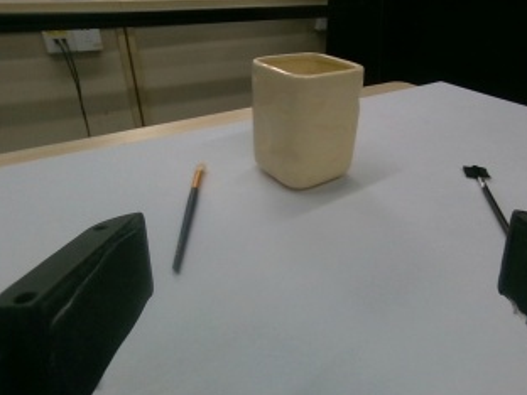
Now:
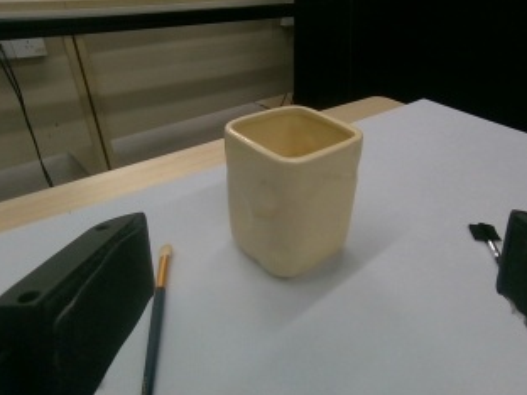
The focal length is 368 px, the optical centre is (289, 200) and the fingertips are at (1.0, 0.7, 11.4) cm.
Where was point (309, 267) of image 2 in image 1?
[317, 182]
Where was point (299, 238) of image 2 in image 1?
[307, 148]
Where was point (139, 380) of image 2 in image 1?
[175, 242]
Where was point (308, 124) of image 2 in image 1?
[321, 67]
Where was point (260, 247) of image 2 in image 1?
[277, 160]
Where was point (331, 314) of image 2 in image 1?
[332, 215]
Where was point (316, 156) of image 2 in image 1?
[321, 74]
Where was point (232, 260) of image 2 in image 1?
[254, 178]
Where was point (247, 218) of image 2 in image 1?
[267, 138]
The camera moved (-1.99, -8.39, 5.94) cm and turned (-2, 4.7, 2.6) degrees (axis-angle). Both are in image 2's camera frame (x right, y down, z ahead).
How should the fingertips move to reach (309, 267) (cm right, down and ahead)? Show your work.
Match in image 1: (317, 182)
Lens distortion: small
Corrected for the turn = (317, 182) rotated by (2, -4.7, -2.6) degrees = (286, 169)
Disparity in y = 169 − 267 = -98 px
Pixels from centre = 169 − 200 = -31 px
Depth = (focal length × move down − pixels from centre × move ahead) ÷ disparity = (368 × (-8.39) − (-31) × 5.94) ÷ (-98) = (-3087.52 − (-184.14)) ÷ (-98) = -2903.38 ÷ (-98) = 29.6 cm
Right of the camera = (x − centre x) × depth ÷ focal length = (309 − 289) × 29.6 ÷ 368 = 1.6 cm
Down from the camera = (y − centre y) × depth ÷ focal length = (267 − 200) × 29.6 ÷ 368 = 5.4 cm
From the fingertips = (right, down, depth) − fingertips = (1.6, 5.4, 29.6) − (1.0, 0.7, 11.4) = (0.6, 4.7, 18.2) cm
Between the fingers? no
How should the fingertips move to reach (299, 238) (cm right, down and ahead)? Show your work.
Match in image 1: (307, 148)
Lens distortion: small
Corrected for the turn = (307, 148) rotated by (2, -4.7, -2.6) degrees = (274, 135)
Disparity in y = 135 − 238 = -103 px
Pixels from centre = 135 − 200 = -65 px
Depth = (focal length × move down − pixels from centre × move ahead) ÷ disparity = (368 × (-8.39) − (-65) × 5.94) ÷ (-103) = (-3087.52 − (-386.1)) ÷ (-103) = -2701.42 ÷ (-103) = 26.2 cm
Right of the camera = (x − centre x) × depth ÷ focal length = (299 − 289) × 26.2 ÷ 368 = 0.7 cm
Down from the camera = (y − centre y) × depth ÷ focal length = (238 − 200) × 26.2 ÷ 368 = 2.7 cm
From the fingertips = (right, down, depth) − fingertips = (0.7, 2.7, 26.2) − (1.0, 0.7, 11.4) = (-0.3, 2.0, 14.8) cm
Between the fingers? no
